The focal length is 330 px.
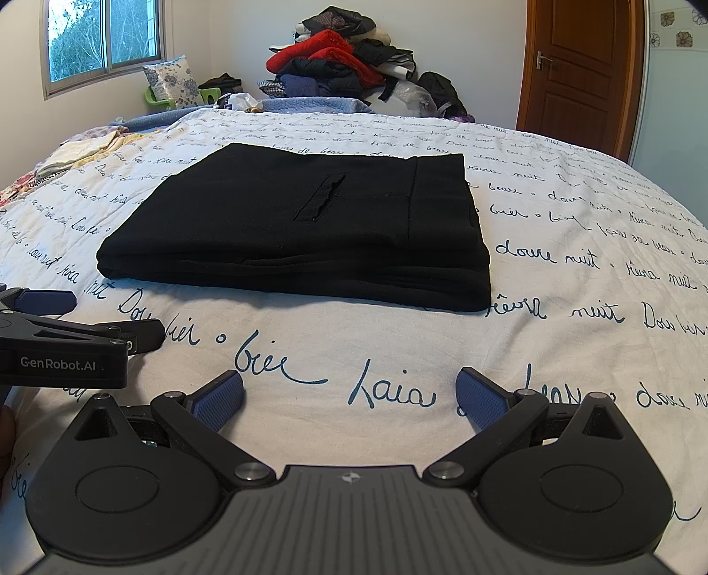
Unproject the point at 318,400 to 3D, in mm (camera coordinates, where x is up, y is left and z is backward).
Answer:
(-44, 14, -135)

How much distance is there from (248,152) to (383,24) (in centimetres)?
237.3

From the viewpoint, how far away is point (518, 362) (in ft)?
0.47

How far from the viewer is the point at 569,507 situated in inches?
1.57

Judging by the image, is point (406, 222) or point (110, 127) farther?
point (110, 127)

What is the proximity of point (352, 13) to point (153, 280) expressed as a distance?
2193 millimetres

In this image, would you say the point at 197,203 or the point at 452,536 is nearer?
the point at 452,536

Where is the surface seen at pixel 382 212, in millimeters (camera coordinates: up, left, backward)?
(53, -20, -204)

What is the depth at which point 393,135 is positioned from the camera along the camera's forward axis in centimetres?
50.0

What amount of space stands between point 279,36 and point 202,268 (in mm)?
2825

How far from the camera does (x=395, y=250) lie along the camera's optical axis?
17.7 cm

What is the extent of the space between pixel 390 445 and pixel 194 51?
126.71 inches

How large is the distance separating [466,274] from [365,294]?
57 mm

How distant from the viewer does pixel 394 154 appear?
40.5 cm

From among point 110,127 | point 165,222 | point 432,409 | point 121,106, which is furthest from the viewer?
point 121,106

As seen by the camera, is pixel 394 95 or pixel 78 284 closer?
pixel 78 284

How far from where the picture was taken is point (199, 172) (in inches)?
10.89

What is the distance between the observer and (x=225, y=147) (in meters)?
0.33

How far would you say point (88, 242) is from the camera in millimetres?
258

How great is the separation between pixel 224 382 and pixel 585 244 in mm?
280

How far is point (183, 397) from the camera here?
90 millimetres

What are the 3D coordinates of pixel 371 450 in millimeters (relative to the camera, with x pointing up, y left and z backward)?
(-59, -8, -116)

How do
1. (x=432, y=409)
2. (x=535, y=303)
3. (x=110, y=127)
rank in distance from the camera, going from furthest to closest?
(x=110, y=127)
(x=535, y=303)
(x=432, y=409)
